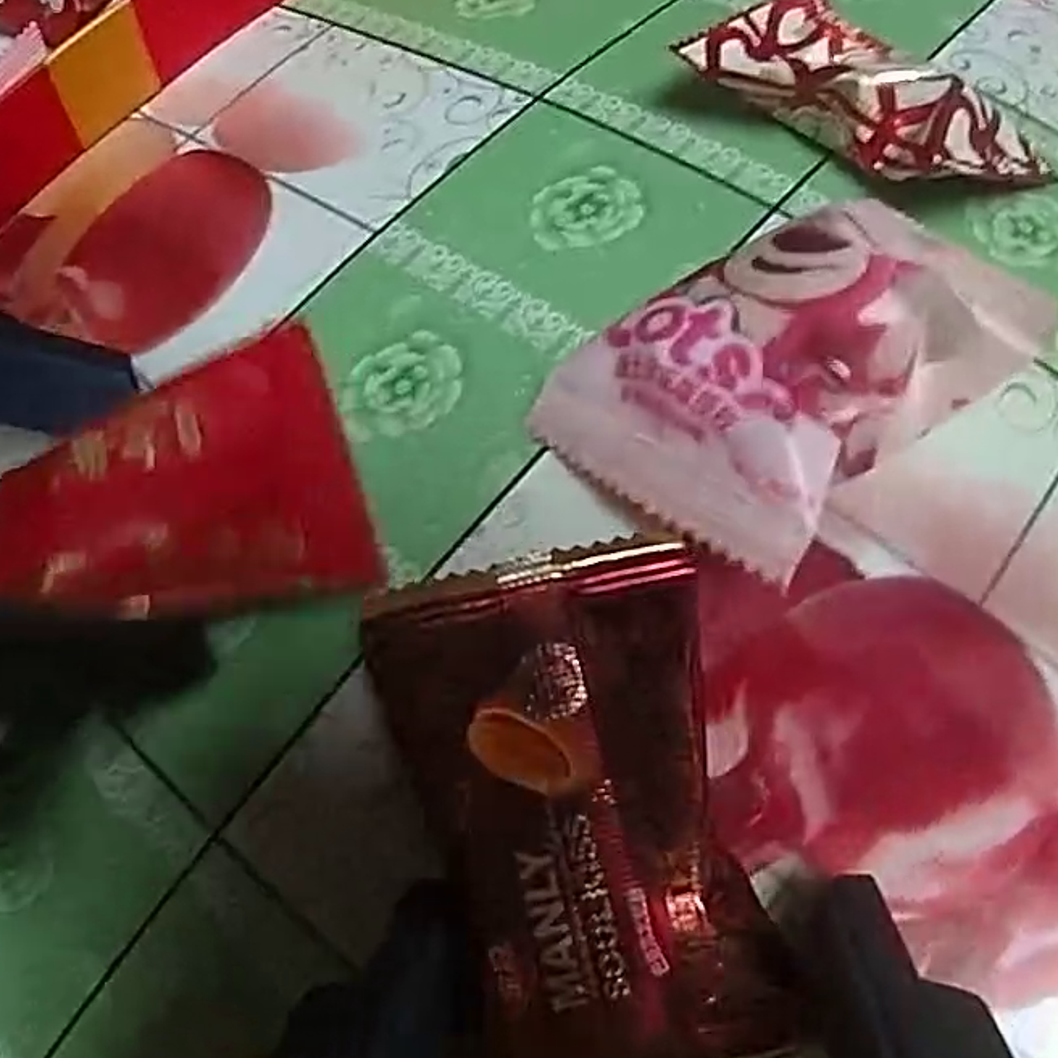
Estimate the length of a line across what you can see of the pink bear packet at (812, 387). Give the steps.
True size ≈ 3.7 cm
Opposite edges: (705, 268), (877, 460)
Apparent size = √((877 − 705)² + (460 − 268)²) = 258 px
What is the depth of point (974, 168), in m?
0.150
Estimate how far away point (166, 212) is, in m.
0.179
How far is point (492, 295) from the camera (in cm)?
16.3
